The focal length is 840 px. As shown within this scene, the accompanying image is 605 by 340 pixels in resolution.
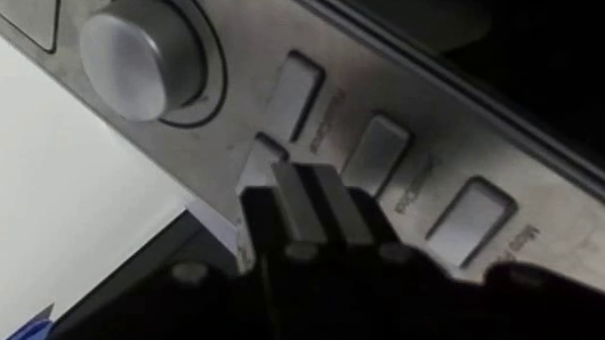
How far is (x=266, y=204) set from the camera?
16.1cm

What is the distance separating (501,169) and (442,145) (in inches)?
0.47

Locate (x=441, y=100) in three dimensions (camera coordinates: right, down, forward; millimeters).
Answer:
(26, -13, 163)

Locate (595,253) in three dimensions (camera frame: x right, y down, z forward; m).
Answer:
(0.051, 0.015, 0.161)

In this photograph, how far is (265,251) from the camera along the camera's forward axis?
14.0cm

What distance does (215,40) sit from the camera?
0.630 feet

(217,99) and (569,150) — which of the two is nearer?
(569,150)

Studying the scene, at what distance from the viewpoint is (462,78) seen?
15.9 centimetres

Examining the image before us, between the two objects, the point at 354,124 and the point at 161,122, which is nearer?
the point at 354,124

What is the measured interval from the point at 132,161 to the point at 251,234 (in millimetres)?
366

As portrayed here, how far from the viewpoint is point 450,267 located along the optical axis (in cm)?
18.6

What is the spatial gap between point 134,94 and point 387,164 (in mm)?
66

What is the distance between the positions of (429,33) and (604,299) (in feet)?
0.181

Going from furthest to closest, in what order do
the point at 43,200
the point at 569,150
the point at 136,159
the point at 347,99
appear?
the point at 136,159, the point at 43,200, the point at 347,99, the point at 569,150

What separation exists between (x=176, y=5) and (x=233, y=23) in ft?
0.056

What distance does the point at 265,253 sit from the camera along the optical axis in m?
0.140

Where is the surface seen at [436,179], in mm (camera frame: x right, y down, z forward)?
(26, 2, 174)

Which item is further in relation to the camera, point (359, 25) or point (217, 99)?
point (217, 99)

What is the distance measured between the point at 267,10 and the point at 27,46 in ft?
0.331

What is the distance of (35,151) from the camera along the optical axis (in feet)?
1.268

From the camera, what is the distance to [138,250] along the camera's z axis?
0.635 metres

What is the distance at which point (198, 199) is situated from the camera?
227 mm

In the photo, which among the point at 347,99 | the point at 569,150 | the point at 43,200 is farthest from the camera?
the point at 43,200
